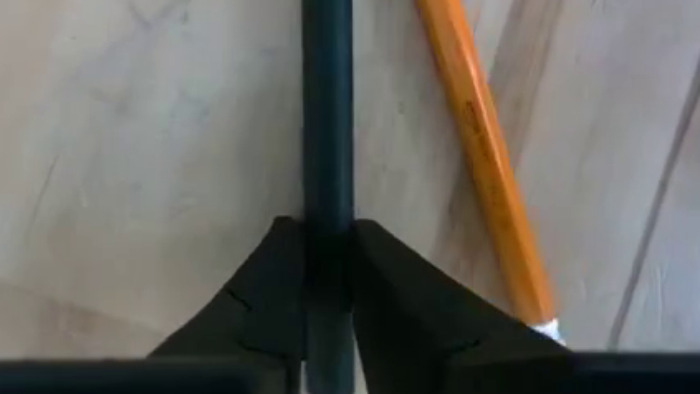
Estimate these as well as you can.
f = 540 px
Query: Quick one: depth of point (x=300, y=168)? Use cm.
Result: 9.8 centimetres
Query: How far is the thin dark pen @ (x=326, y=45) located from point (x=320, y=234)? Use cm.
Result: 3.3 centimetres
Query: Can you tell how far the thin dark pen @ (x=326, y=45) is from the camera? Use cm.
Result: 9.0 centimetres
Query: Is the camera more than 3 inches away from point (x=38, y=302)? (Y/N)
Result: Y
